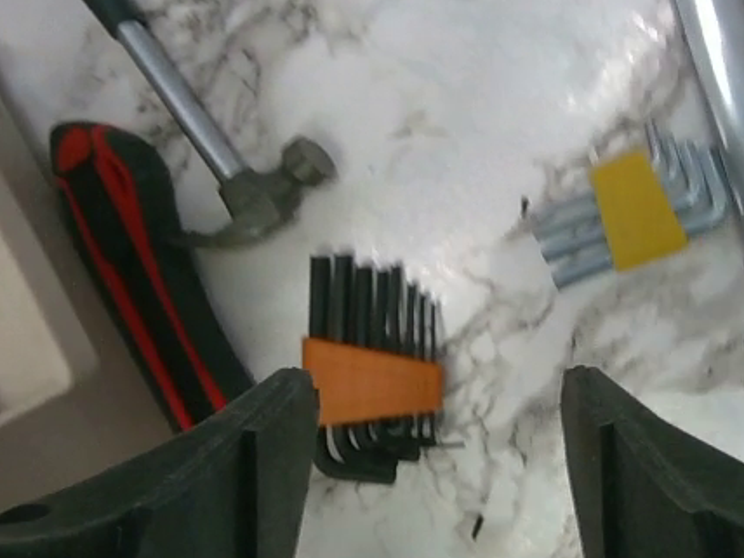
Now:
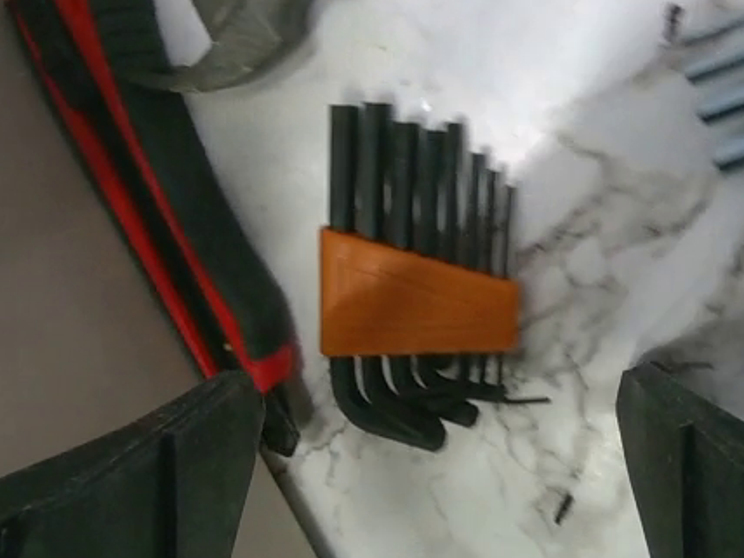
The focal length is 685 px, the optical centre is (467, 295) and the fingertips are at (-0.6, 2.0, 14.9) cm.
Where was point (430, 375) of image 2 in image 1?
[383, 433]
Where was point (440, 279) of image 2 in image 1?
[390, 365]
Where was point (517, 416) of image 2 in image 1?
[441, 462]
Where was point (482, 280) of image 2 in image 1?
[418, 364]
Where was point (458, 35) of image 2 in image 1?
[397, 213]
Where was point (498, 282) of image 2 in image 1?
[428, 365]
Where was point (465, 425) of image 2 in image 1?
[413, 461]
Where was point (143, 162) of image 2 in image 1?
[164, 296]
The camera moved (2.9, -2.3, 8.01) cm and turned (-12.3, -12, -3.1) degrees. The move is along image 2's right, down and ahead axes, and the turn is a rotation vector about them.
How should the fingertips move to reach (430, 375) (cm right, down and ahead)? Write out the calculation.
Match in image 1: (383, 433)
Lens distortion: small
Corrected for the turn = (383, 433) rotated by (12.3, 12, 3.1) degrees = (525, 283)
Shift in x = 525 - 430 = 95 px
Pixels from centre = 525 - 467 = 58 px
Depth = (focal length * move right - pixels from centre * move ahead) / shift = (685 * 2.9 - 58 * 8.01) / 95 = (1986.5 - 464.58) / 95 = 1521.92 / 95 = 16.0 cm
Right of the camera = (x - centre x) * depth / focal length = (430 - 467) * 16.0 / 685 = -0.9 cm
Down from the camera = (y - centre y) * depth / focal length = (375 - 295) * 16.0 / 685 = 1.9 cm
From the fingertips = (right, down, depth) - fingertips = (-0.9, 1.9, 16.0) - (-0.6, 2.0, 14.9) = (-0.3, -0.1, 1.1) cm
If I closed now, would that point be between the fingertips? maybe
